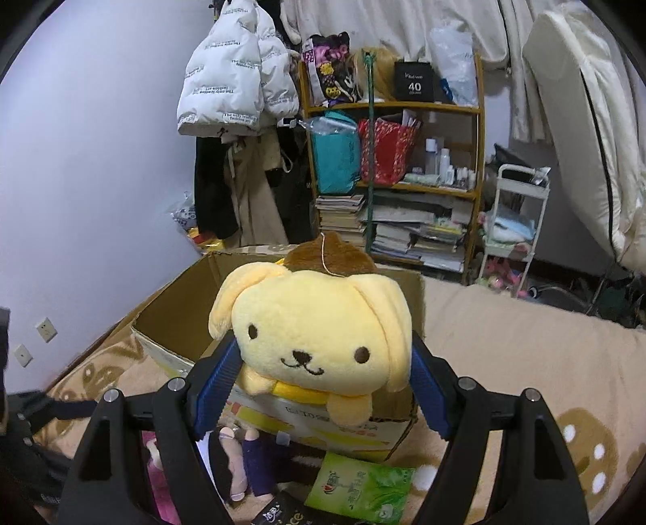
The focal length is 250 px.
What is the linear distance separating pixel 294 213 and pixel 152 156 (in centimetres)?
76.1

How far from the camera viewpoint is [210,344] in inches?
11.95

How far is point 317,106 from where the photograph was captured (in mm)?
856

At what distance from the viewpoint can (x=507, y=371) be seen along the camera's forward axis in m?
0.224

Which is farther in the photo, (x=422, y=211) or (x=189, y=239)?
(x=189, y=239)

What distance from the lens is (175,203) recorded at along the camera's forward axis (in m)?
1.042

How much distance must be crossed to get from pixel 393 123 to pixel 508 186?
45.9 centimetres

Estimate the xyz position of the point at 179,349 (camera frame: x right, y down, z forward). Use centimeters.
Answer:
(-16.9, 9.7, 24.9)

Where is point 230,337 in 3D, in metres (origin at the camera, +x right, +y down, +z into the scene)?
(-0.042, 0.031, 0.105)

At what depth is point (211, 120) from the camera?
61.9 centimetres

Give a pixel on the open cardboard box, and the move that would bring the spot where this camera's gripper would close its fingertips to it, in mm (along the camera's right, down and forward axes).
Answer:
(174, 319), offset (-167, 21, 111)

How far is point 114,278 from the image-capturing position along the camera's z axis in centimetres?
84.9

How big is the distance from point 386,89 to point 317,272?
0.973 m

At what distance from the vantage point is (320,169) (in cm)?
95.6

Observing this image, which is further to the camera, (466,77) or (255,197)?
(255,197)

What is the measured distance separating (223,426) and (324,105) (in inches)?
40.74

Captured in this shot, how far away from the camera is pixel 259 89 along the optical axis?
674mm

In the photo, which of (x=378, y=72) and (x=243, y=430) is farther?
(x=378, y=72)
